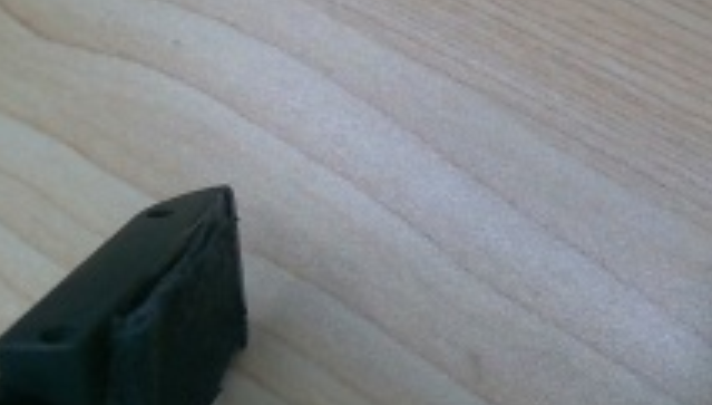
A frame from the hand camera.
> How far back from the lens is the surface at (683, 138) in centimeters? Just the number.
11.3
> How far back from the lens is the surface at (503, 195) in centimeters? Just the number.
11.2
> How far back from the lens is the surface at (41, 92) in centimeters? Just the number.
13.0
